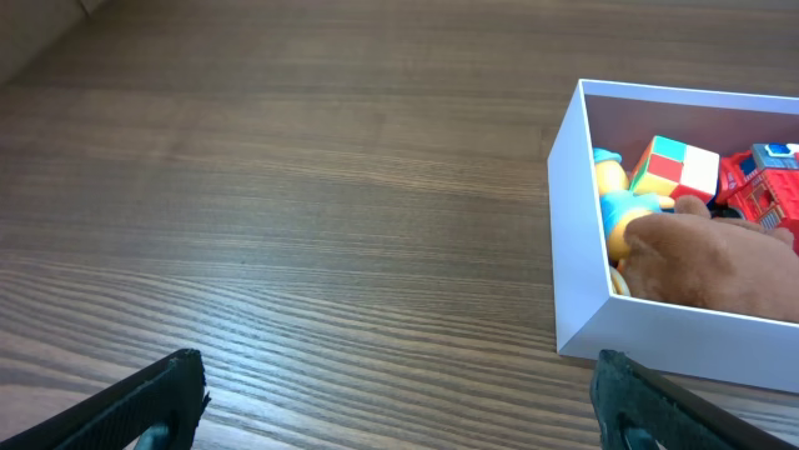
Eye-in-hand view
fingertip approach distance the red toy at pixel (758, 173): 0.21 meters
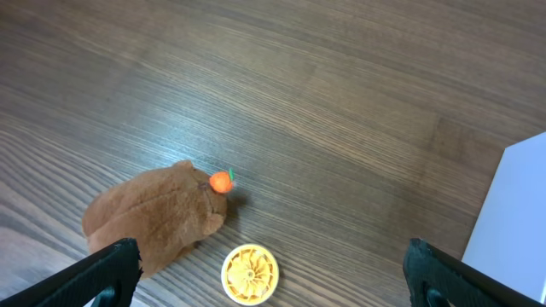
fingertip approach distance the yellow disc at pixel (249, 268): 0.11 meters
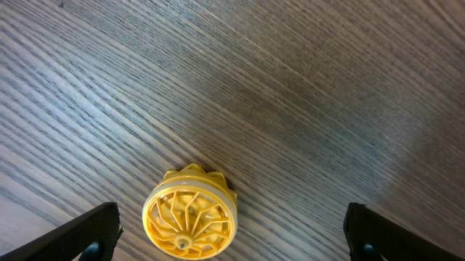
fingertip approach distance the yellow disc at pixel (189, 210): 0.02 meters
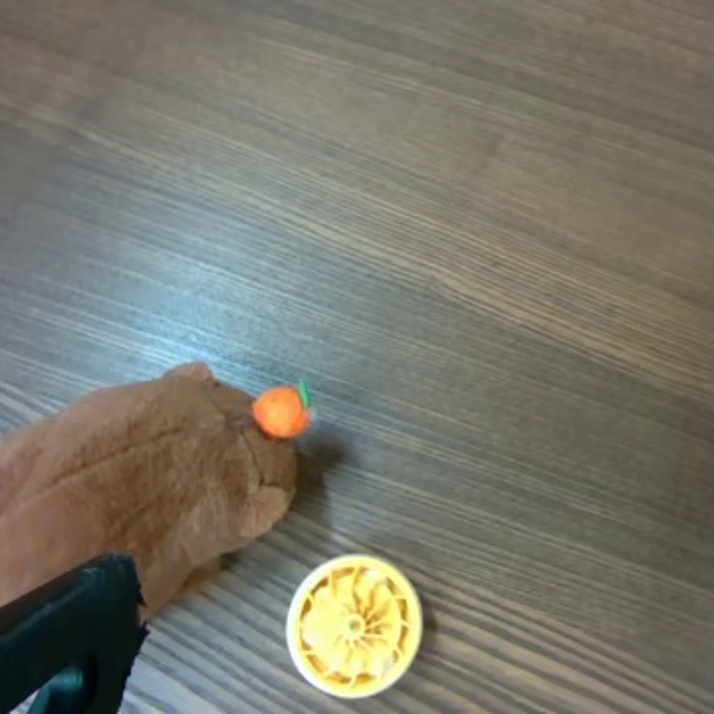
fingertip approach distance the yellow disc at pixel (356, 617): 0.10 meters
